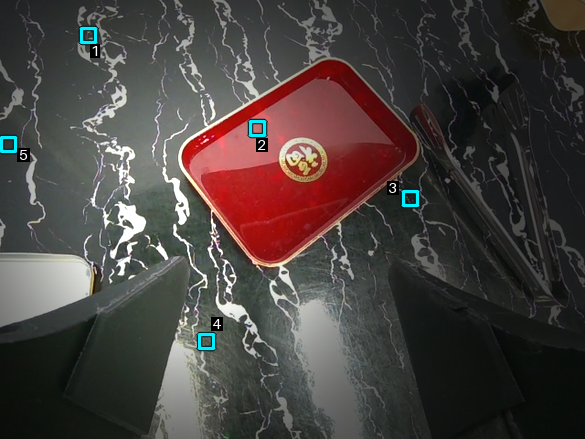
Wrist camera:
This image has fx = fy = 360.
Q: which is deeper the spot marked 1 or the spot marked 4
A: spot marked 1
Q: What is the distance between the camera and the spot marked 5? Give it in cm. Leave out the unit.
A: 37.1
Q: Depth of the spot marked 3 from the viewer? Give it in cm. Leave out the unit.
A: 41.3
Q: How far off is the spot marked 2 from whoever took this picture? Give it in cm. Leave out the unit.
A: 41.0
